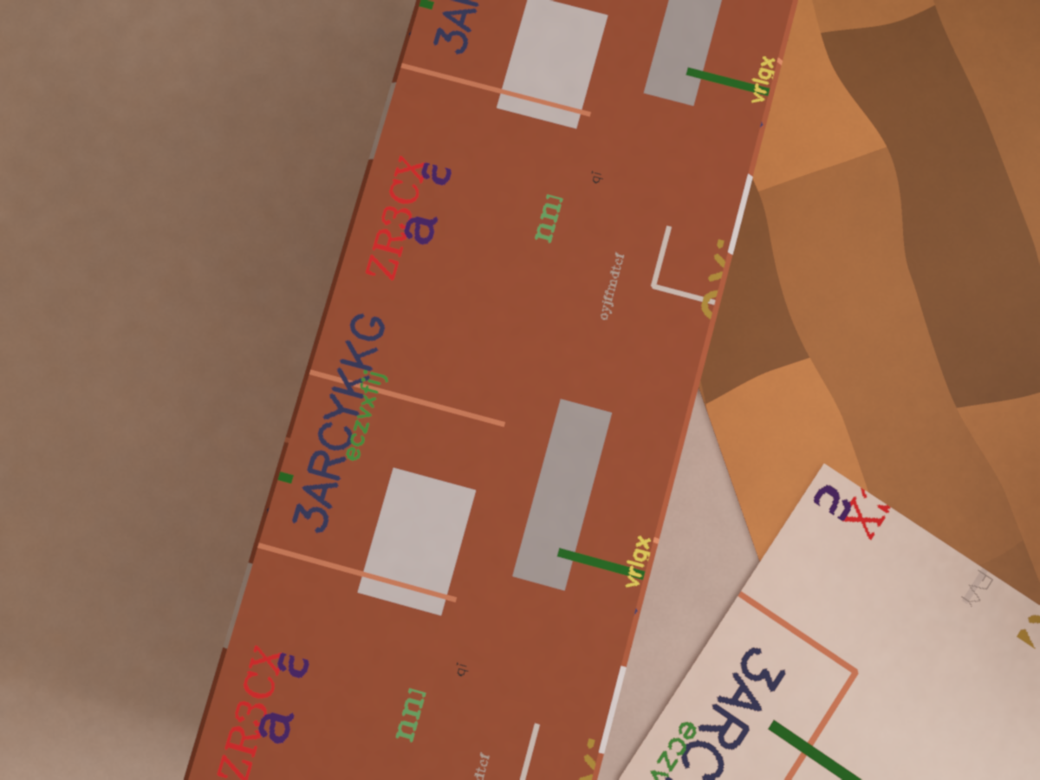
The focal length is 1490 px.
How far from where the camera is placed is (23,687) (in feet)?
1.17

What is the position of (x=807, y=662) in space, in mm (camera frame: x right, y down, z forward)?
(69, 65, 356)

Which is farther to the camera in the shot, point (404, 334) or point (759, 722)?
point (759, 722)

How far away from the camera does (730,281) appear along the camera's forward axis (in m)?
0.37

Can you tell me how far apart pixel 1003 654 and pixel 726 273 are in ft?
0.62

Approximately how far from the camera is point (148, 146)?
1.238ft

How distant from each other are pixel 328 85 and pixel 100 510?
0.12 meters

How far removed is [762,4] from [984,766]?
21.4cm

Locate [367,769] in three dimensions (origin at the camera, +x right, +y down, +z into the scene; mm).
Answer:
(-20, 50, 198)

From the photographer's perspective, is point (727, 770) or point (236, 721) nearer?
point (236, 721)

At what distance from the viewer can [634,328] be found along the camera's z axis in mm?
207

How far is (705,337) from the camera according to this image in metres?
0.21

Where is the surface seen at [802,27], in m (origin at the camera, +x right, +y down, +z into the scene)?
(0.072, -0.093, 0.381)

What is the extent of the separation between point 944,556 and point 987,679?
0.03 meters

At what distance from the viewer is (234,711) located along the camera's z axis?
0.653 feet

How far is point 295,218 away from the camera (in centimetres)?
37.4

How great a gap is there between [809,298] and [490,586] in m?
0.19

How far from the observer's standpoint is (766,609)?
1.174 ft

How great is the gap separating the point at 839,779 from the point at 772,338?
0.351ft

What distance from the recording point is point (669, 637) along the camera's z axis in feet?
1.17
